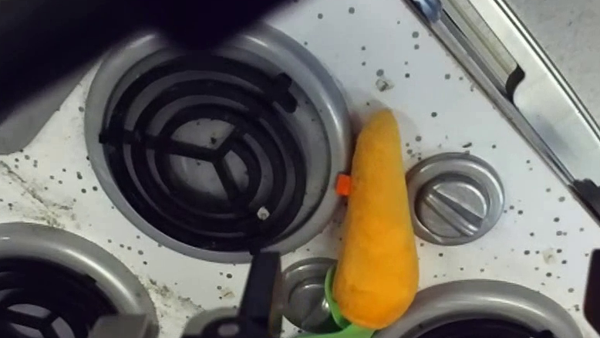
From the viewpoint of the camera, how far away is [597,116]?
796mm

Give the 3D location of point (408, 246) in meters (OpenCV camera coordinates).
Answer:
(0.048, 0.034, 0.245)

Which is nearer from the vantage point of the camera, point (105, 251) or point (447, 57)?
point (447, 57)

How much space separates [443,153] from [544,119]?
0.153 m

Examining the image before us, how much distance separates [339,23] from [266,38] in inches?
1.28

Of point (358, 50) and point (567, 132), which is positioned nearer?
point (358, 50)

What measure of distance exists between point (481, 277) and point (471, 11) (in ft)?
0.570

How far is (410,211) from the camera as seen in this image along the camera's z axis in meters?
0.267

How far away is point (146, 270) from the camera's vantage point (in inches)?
13.20

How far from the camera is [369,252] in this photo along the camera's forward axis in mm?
239

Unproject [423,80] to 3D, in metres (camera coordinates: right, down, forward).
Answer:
(0.055, -0.040, 0.253)

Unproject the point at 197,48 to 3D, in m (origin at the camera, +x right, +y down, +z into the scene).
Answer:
(-0.045, -0.054, 0.262)

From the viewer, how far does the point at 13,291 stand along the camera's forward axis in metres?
0.341

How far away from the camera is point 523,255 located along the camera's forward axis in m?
0.275

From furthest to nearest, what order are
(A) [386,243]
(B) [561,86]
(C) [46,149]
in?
(B) [561,86]
(C) [46,149]
(A) [386,243]

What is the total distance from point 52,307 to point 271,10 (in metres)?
0.219

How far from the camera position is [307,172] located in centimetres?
27.3

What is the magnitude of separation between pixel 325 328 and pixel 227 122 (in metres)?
0.119

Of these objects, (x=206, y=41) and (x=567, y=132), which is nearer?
(x=206, y=41)

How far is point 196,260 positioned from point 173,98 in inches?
4.01

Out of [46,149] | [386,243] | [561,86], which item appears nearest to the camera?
[386,243]

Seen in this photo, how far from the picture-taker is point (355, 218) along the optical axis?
247 millimetres

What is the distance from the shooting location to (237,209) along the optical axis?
291 millimetres
